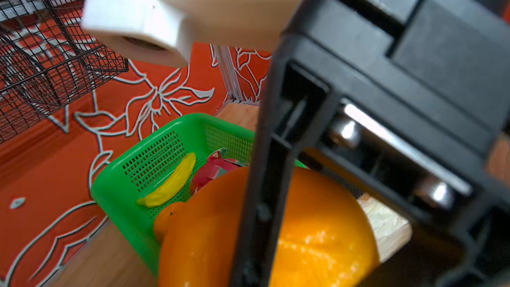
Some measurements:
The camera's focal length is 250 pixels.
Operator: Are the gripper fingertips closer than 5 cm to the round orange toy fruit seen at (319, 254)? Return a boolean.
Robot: True
